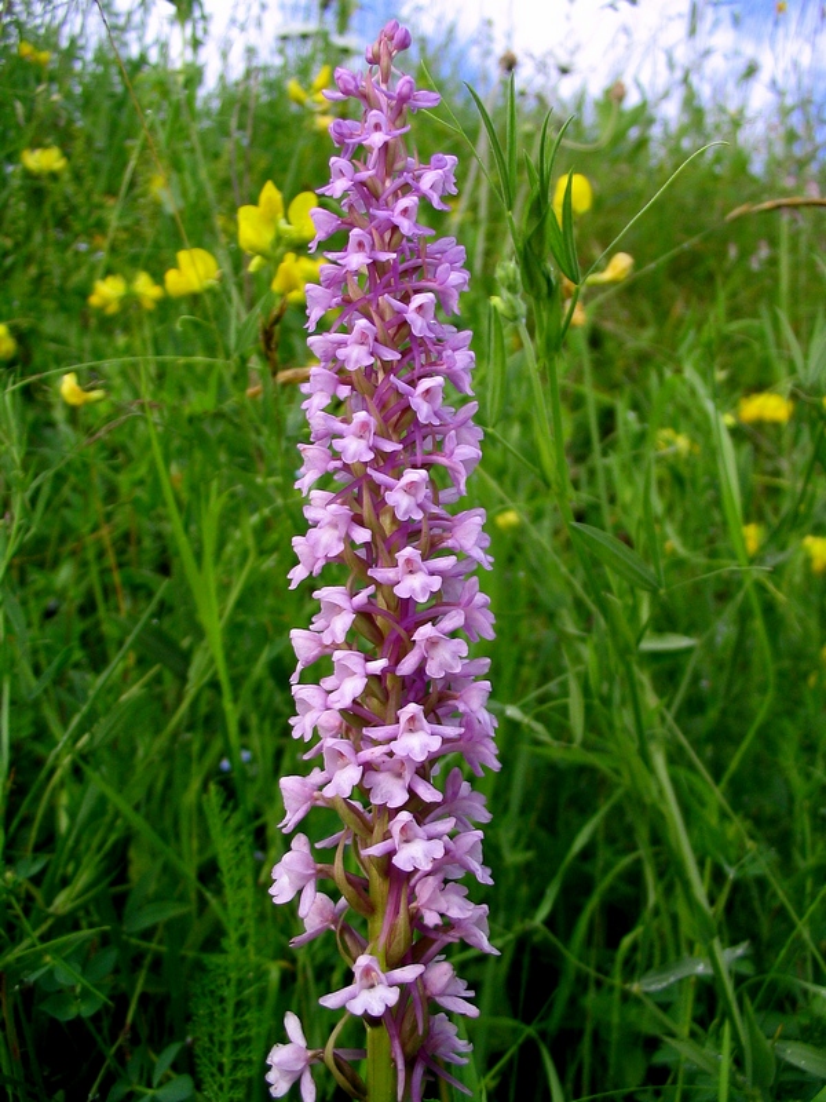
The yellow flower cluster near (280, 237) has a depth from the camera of 265 mm.
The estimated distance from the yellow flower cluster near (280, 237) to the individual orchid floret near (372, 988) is 139 mm.
